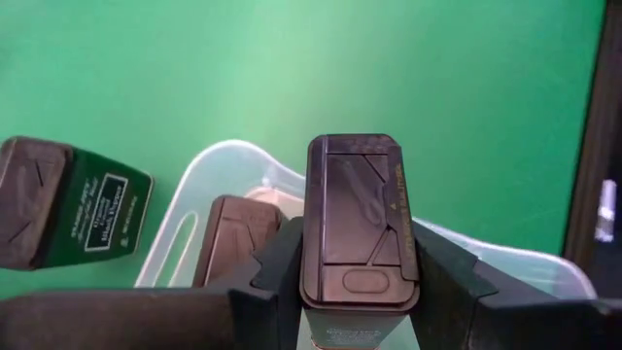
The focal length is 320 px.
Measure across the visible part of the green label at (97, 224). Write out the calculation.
True span: about 5.6 cm
Opposite edges: (88, 261), (113, 160)
Span in pixels = sqrt((113 - 88)^2 + (261 - 160)^2) = 104 px
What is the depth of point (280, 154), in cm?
23.5
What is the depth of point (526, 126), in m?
0.25
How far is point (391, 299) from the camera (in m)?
0.08
